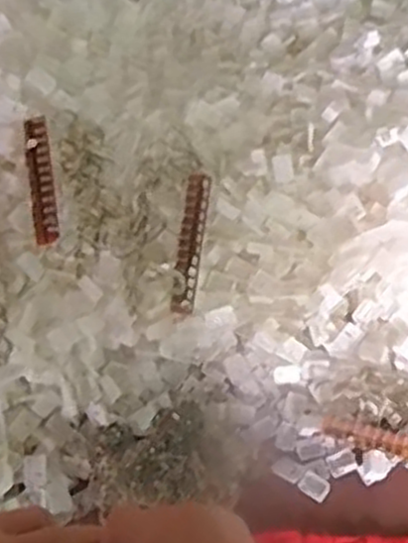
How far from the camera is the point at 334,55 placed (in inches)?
33.73

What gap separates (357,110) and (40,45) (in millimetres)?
323

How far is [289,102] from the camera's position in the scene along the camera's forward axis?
0.816m

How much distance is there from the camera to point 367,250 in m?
0.724

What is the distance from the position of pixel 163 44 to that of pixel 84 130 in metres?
0.220

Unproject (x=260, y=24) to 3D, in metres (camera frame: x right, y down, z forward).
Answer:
(0.063, -0.271, 0.907)

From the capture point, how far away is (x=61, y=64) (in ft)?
2.720

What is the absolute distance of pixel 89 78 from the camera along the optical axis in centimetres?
82.7

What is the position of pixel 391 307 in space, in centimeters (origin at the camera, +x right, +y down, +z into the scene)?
(17.8, 3.5, 75.1)

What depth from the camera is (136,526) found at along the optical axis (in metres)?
0.436

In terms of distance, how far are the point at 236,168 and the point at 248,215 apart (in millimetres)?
50

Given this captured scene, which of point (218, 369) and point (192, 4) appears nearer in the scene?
point (218, 369)

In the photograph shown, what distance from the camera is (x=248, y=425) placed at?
29.60 inches

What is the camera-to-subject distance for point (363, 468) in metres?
0.716

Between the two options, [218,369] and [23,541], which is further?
[218,369]

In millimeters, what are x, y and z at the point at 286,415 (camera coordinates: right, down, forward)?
(79, 139, 753)

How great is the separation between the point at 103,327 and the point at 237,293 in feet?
0.427

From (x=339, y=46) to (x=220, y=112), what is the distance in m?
0.164

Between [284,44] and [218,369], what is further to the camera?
[284,44]

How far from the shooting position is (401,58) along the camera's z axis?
799 millimetres

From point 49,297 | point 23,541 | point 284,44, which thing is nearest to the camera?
point 23,541

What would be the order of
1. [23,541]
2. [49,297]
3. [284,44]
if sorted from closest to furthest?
[23,541] → [49,297] → [284,44]

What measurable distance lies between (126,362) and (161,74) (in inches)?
12.66
